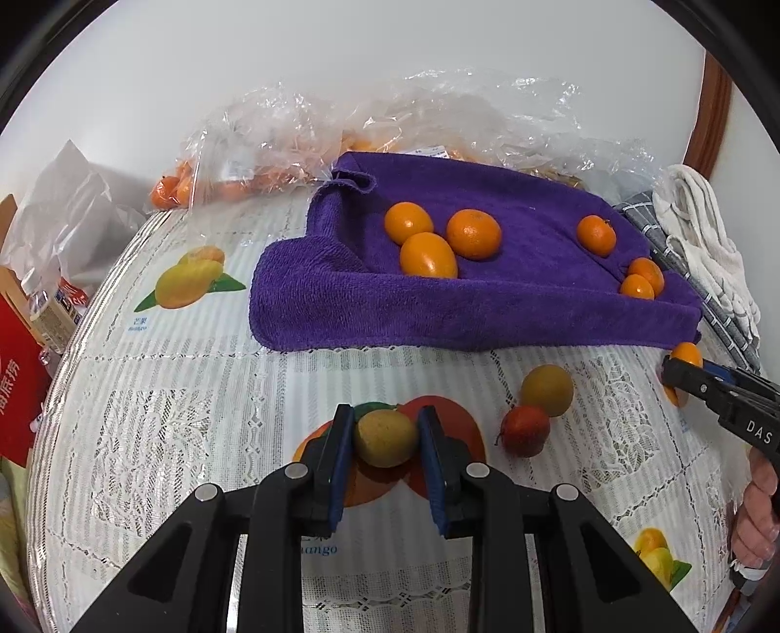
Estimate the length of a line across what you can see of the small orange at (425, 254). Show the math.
True size ≈ 3.1 cm
Edges: (400, 253), (455, 256)
Size in pixels = sqrt((455 - 400)^2 + (256 - 253)^2) = 55 px
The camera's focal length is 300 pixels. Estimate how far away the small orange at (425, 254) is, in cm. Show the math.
Depth = focal length * true size / size in pixels = 300 * 3.1 / 55 = 16.9 cm
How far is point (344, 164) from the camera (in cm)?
23.3
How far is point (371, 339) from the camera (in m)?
0.149
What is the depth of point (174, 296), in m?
0.167
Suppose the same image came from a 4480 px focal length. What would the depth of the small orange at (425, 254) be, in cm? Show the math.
Depth = focal length * true size / size in pixels = 4480 * 3.1 / 55 = 252.5 cm
